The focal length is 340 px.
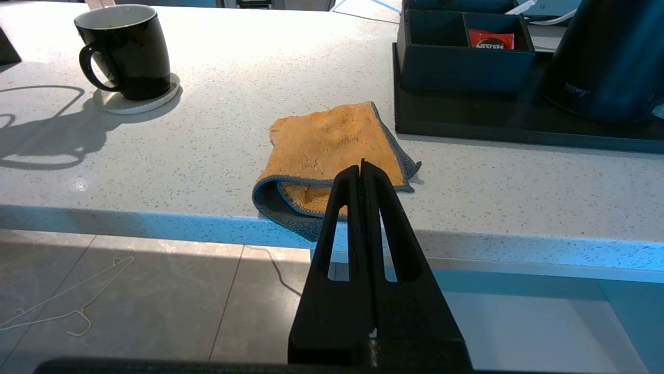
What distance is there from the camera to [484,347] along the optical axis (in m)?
1.067

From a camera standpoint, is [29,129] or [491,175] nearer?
[491,175]

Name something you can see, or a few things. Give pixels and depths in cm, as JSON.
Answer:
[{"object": "kettle", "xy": [607, 57], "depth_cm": 37.3}, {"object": "orange cloth", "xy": [332, 150], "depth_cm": 32.6}, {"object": "black tray", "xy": [466, 127], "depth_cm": 36.3}]

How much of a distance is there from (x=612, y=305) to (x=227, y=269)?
1.378 meters

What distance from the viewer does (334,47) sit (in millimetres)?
545

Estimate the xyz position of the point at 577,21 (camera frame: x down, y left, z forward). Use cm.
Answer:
(-20.6, -29.7, 40.0)

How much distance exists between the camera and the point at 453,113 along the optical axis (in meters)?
0.410

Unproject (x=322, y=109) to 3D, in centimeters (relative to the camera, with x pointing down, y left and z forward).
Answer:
(-10.0, 1.3, 41.5)

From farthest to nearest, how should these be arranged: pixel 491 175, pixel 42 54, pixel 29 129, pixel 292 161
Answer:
pixel 42 54 → pixel 29 129 → pixel 491 175 → pixel 292 161

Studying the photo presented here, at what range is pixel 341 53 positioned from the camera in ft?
1.739

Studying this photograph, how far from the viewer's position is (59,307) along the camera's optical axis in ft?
3.747

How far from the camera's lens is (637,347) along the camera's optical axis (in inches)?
42.12

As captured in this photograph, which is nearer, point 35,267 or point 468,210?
point 468,210

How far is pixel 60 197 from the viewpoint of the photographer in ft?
1.013

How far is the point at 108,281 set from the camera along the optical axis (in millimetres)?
1203

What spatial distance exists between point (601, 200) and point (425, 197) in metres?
0.170

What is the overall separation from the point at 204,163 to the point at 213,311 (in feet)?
3.119

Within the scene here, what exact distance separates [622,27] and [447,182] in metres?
0.263
